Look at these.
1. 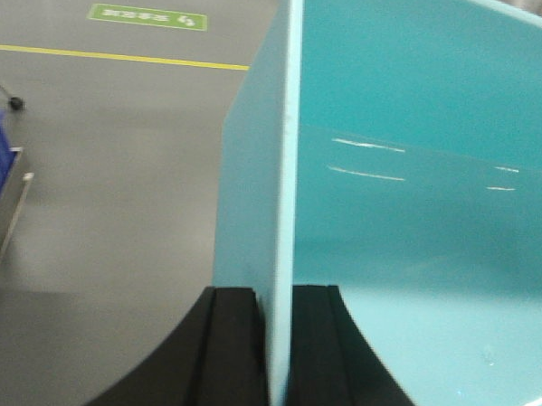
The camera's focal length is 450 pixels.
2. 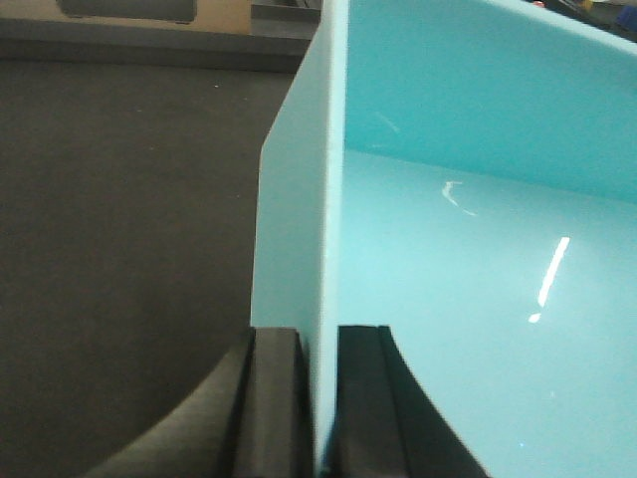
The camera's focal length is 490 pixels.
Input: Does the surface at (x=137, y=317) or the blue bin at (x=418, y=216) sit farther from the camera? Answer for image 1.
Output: surface at (x=137, y=317)
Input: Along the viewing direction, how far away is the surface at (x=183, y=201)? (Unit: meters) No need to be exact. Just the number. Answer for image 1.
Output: 1.7
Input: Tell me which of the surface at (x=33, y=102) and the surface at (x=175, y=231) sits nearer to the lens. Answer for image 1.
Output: surface at (x=175, y=231)
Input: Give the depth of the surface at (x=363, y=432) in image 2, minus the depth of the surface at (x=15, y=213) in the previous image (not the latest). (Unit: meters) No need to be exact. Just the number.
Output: -1.5
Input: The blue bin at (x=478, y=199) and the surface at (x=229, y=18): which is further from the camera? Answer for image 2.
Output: surface at (x=229, y=18)
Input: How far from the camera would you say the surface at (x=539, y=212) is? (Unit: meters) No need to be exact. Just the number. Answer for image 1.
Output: 0.3
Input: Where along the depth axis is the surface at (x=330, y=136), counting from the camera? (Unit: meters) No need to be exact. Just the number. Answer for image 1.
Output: 0.3
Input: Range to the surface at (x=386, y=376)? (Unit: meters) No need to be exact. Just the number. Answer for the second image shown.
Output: 0.1
